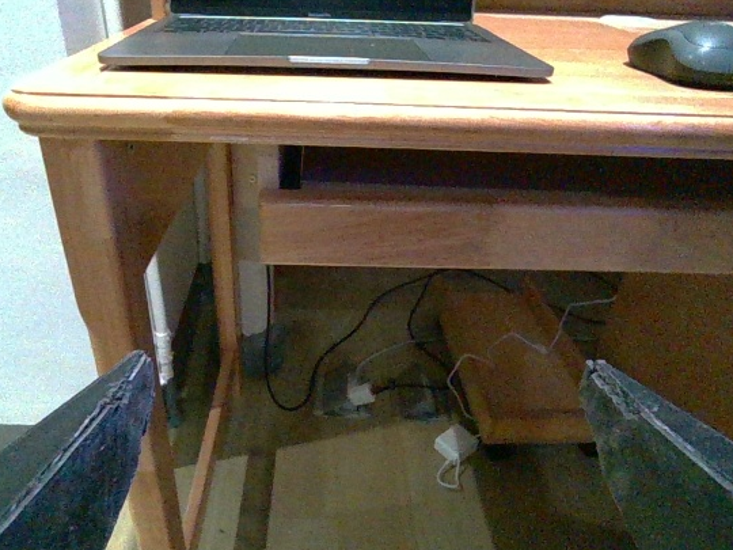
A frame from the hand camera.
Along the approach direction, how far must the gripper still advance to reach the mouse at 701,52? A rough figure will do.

About 12 inches

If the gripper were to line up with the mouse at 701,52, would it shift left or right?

Right

